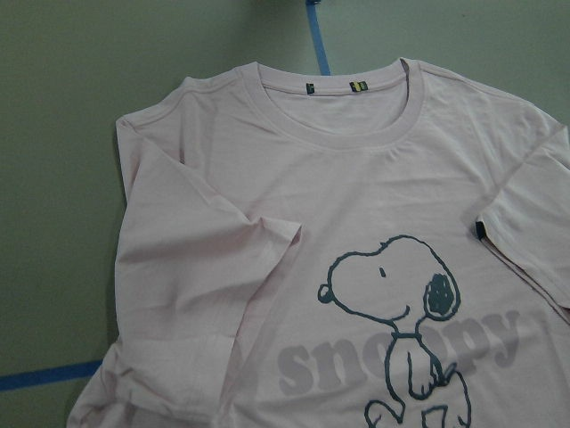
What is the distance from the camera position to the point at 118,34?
0.398 meters

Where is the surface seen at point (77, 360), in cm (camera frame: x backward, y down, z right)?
(-29.0, 10.1, -14.6)

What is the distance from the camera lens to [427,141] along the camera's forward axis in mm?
410

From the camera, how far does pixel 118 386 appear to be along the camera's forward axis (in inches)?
11.31

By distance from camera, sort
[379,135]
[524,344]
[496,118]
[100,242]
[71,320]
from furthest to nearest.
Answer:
[496,118]
[379,135]
[524,344]
[100,242]
[71,320]

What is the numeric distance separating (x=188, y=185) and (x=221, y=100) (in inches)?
3.63

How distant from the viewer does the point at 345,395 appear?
31.2 cm

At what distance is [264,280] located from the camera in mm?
334

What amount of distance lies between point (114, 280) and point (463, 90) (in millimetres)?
390

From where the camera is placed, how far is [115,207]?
0.336 meters

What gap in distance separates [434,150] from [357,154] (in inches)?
3.16

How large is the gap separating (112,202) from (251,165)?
12.0 centimetres

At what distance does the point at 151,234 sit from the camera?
33.1 cm

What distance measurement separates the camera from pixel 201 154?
0.363 m

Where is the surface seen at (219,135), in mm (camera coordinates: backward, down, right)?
(-373, -72, -59)

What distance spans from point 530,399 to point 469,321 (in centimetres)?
7.5

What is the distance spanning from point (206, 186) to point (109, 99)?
0.121 meters

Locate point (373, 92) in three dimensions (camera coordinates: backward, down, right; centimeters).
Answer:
(-42.2, -12.6, 9.0)

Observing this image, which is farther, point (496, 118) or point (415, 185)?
point (496, 118)

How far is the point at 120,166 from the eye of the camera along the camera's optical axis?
13.80 inches

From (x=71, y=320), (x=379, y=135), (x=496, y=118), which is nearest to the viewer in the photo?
(x=71, y=320)

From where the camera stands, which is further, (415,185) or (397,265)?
(415,185)

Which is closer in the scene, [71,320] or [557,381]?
[71,320]
